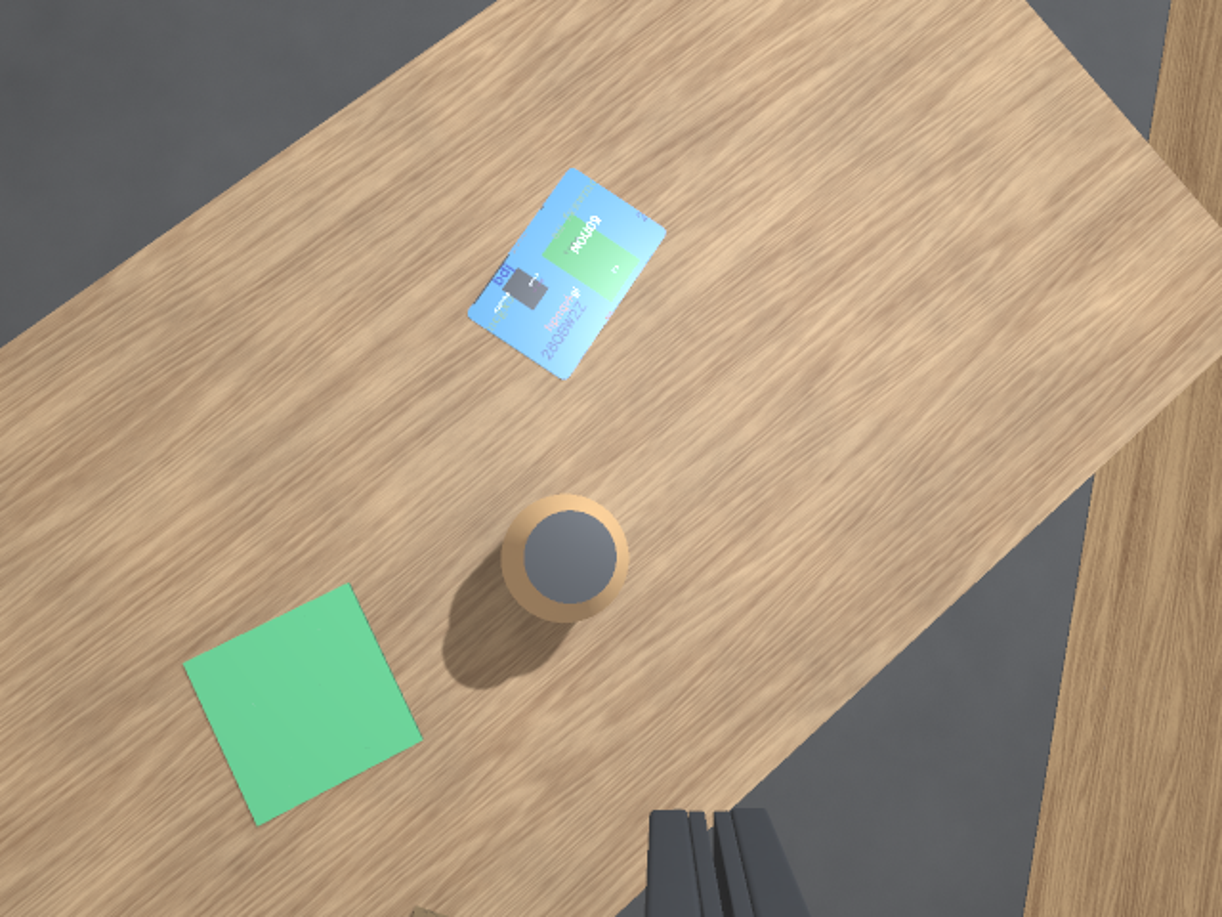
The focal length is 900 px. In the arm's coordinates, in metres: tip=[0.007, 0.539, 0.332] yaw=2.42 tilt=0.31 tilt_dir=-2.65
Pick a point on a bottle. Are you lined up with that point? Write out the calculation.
Bottle: pixel (564, 558)
Going straight down, the gripper lands at: (572, 648)
Offset right in the image ≈ -0.008 m
Offset up in the image ≈ 0.038 m
Image right, in the arm's axes = (cos(yaw), sin(yaw)) = (cos(2.42), sin(2.42)) = (-0.751, 0.661)
Image up, in the arm's axes = (-sin(yaw), cos(yaw)) = (-0.661, -0.751)
Move = offset right × image right + offset up × image up = -0.008 × (-0.751, 0.661) + 0.038 × (-0.661, -0.751) = (-0.019, -0.034) m
New position = tip + move = (0.007, 0.539) + (-0.019, -0.034) = (-0.012, 0.505) m
Length of the move = √((-0.019)² + (-0.034)²) = 0.039 m
Lined up (within 0.02 m)? 0.039 ≥ 0.02, so no
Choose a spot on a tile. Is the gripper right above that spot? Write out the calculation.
Tile: pixel (302, 703)
Going straight down, the gripper lands at: (572, 648)
Offset right in the image ≈ -0.112 m
Offset up in the image ≈ -0.019 m
Image right, in the arm's axes = (cos(yaw), sin(yaw)) = (cos(2.42), sin(2.42)) = (-0.751, 0.661)
Image up, in the arm's axes = (-sin(yaw), cos(yaw)) = (-0.661, -0.751)
Move = offset right × image right + offset up × image up = -0.112 × (-0.751, 0.661) + (-0.019) × (-0.661, -0.751) = (0.097, -0.060) m
New position = tip + move = (0.007, 0.539) + (0.097, -0.060) = (0.104, 0.479) m
Length of the move = √(0.097² + (-0.060)²) = 0.114 m
Lined up (within 0.02 m)? 0.114 ≥ 0.02, so no
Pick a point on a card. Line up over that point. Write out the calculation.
Card: pixel (568, 274)
Going straight down, the gripper lands at: (572, 648)
Offset right in the image ≈ 0.001 m
Offset up in the image ≈ 0.167 m
Image right, in the arm's axes = (cos(yaw), sin(yaw)) = (cos(2.42), sin(2.42)) = (-0.751, 0.661)
Image up, in the arm's axes = (-sin(yaw), cos(yaw)) = (-0.661, -0.751)
Move = offset right × image right + offset up × image up = 0.001 × (-0.751, 0.661) + 0.167 × (-0.661, -0.751) = (-0.111, -0.125) m
New position = tip + move = (0.007, 0.539) + (-0.111, -0.125) = (-0.104, 0.414) m
Length of the move = √((-0.111)² + (-0.125)²) = 0.167 m
Already lined up (within 0.02 m)? 0.167 ≥ 0.02, so no
